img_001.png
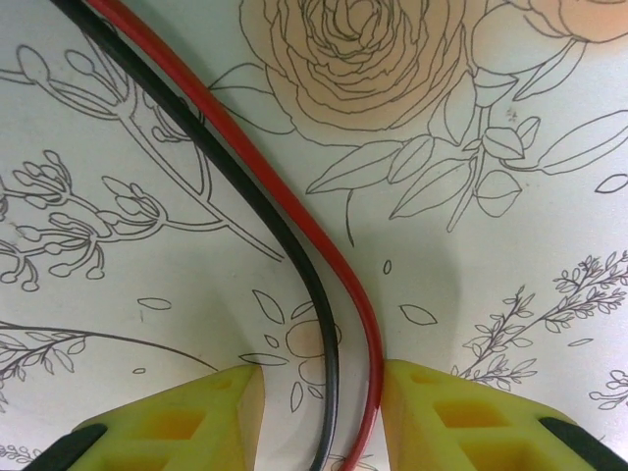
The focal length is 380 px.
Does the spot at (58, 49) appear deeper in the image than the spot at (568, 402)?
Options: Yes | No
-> No
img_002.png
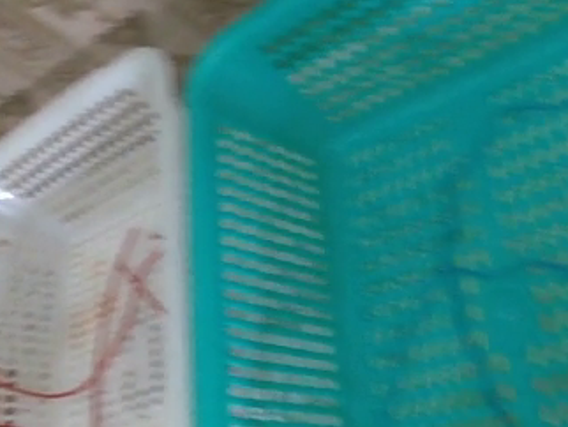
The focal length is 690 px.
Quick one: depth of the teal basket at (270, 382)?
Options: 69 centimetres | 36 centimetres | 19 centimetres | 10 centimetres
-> 36 centimetres
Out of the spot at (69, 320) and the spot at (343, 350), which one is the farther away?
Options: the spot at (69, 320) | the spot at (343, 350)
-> the spot at (69, 320)
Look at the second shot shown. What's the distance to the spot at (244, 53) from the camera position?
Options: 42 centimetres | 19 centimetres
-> 42 centimetres
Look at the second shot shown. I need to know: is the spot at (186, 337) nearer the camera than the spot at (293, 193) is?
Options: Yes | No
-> Yes
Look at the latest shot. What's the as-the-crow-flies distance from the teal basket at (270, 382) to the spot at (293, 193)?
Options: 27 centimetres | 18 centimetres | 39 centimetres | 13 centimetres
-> 13 centimetres
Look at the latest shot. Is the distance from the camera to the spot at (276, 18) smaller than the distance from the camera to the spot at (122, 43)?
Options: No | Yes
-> Yes
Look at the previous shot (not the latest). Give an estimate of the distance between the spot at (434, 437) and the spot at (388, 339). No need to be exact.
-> 3 centimetres
